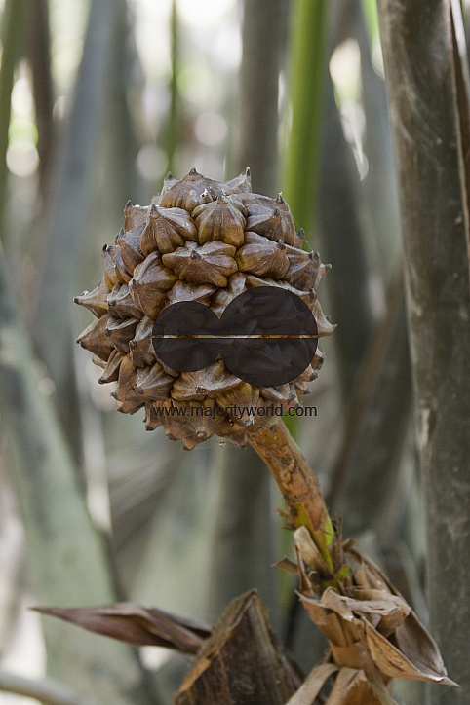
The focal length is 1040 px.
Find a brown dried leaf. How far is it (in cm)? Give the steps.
Location: (136, 625)
Edges: (32, 608), (208, 637)
Apparent size = sqrt((208 - 32)**2 + (637 - 608)**2) = 178 px
Physical size ~ 22.0 cm
Distance = focal length * physical size / apparent size = 1040 * 22.0 / 178 = 128.5 cm
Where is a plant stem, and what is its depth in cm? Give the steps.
Location: (295, 485)
Edges: (266, 428), (334, 569)
Apparent size = sqrt((334 - 266)**2 + (569 - 428)**2) = 157 px
Physical size ~ 16.6 cm
Distance = focal length * physical size / apparent size = 1040 * 16.6 / 157 = 110.0 cm
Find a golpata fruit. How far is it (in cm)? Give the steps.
Location: (212, 276)
Edges: (167, 435), (247, 168)
Apparent size = sqrt((247 - 167)**2 + (435 - 168)**2) = 279 px
Physical size ~ 27.0 cm
Distance = focal length * physical size / apparent size = 1040 * 27.0 / 279 = 100.6 cm
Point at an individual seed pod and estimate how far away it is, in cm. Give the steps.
Location: (203, 263)
Edges: (163, 262), (236, 265)
Apparent size = sqrt((236 - 163)**2 + (265 - 262)**2) = 73 px
Physical size ~ 7.0 cm
Distance = focal length * physical size / apparent size = 1040 * 7.0 / 73 = 99.7 cm
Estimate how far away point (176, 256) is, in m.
1.00
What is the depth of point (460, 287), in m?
1.25
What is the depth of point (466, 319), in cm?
125.4
